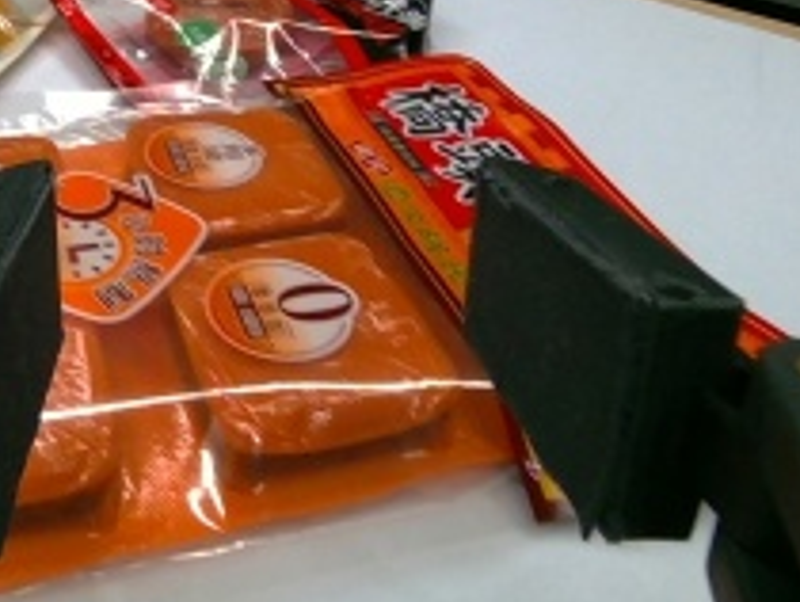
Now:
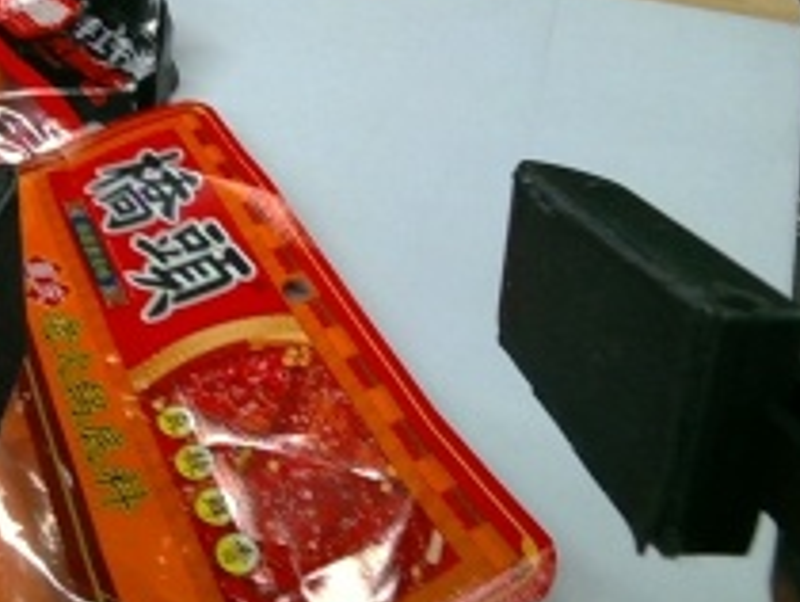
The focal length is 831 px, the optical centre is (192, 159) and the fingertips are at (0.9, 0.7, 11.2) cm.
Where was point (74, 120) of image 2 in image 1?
[353, 52]
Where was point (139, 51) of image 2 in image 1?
[411, 8]
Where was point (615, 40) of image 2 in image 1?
out of view
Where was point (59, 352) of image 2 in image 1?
[400, 207]
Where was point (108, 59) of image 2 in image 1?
[383, 10]
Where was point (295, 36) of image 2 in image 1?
[525, 28]
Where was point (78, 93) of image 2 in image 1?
[360, 31]
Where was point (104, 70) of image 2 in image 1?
[381, 19]
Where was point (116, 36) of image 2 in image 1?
out of view
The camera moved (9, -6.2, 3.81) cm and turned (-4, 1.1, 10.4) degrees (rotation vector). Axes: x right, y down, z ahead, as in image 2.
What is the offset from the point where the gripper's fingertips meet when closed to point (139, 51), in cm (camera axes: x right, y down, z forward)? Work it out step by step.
Match in image 1: (411, 8)
Lens distortion: small
Corrected for the turn = (411, 8) rotated by (4, -1.1, -10.4) degrees = (361, -88)
Disparity in x = 361 - 139 = 222 px
Pixels from centre = 361 - 192 = 169 px
Depth = (focal length * move right - pixels from centre * move ahead) / disparity = (831 * 9 - 169 * 3.81) / 222 = (7479 - 643.89) / 222 = 6835.11 / 222 = 30.8 cm
Right of the camera = (x - centre x) * depth / focal length = (139 - 192) * 30.8 / 831 = -2.0 cm
Down from the camera = (y - centre y) * depth / focal length = (51 - 159) * 30.8 / 831 = -4.0 cm
From the fingertips = (right, down, depth) - fingertips = (-2.0, -4.0, 30.8) - (0.9, 0.7, 11.2) = (-2.9, -4.7, 19.6) cm
Between the fingers? no
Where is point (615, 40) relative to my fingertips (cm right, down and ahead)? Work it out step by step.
Match in image 1: out of view, so can't triangulate
Estimated depth: about 32.1 cm
Right of the camera = (x - centre x) * depth / focal length = (615 - 192) * 32.1 / 831 = 16.3 cm
Down from the camera = (y - centre y) * depth / focal length = (40 - 159) * 32.1 / 831 = -4.6 cm
From the fingertips = (right, down, depth) - fingertips = (16.3, -4.6, 32.1) - (0.9, 0.7, 11.2) = (15.4, -5.3, 20.9) cm
Between the fingers? no
